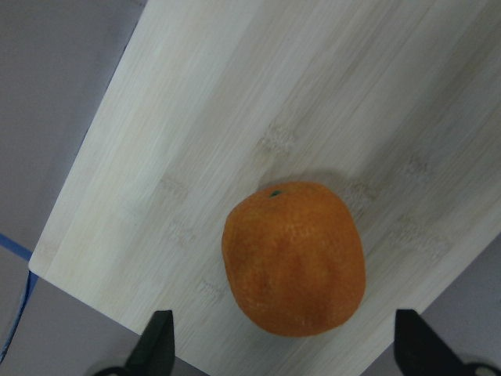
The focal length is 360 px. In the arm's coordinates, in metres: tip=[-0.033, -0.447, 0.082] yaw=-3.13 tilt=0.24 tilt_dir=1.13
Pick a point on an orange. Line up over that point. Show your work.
Orange: pixel (293, 254)
Where the gripper would land: (281, 306)
Error right in the picture ~ 0.004 m
Error up in the picture ~ 0.026 m
Picture right, in the arm's axes = (cos(yaw), sin(yaw)) = (cos(-3.13), sin(-3.13)) = (-1.000, -0.012)
Picture up, in the arm's axes = (-sin(yaw), cos(yaw)) = (0.012, -1.000)
Move = error right * picture right + error up * picture up = 0.004 * (-1.000, -0.012) + 0.026 * (0.012, -1.000) = (-0.004, -0.026) m
New position = tip + move = (-0.033, -0.447) + (-0.004, -0.026) = (-0.037, -0.473) m
Distance to move = sqrt((-0.004)**2 + (-0.026)**2) = 0.026 m
Lined up before moving (within 0.02 m)? 0.026 >= 0.02, so no
